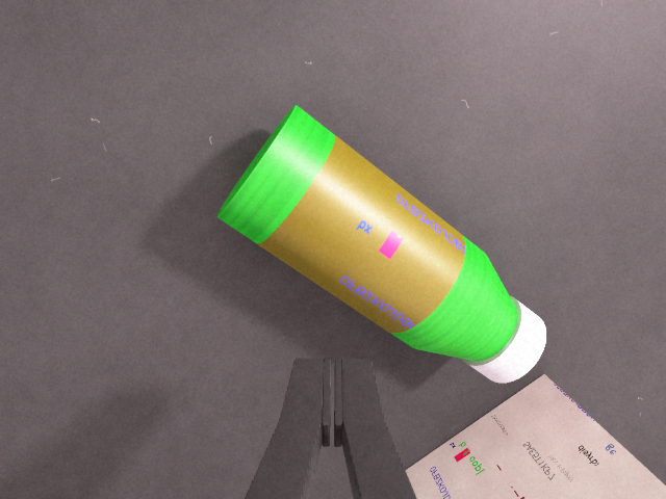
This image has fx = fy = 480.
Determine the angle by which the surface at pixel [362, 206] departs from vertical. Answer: 64 deg
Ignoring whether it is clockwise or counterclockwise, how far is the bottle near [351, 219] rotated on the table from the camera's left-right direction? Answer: 37 deg
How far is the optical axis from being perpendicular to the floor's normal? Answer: 72 deg
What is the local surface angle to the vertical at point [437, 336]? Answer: 62 deg
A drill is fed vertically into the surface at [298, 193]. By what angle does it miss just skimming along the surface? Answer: 87 deg
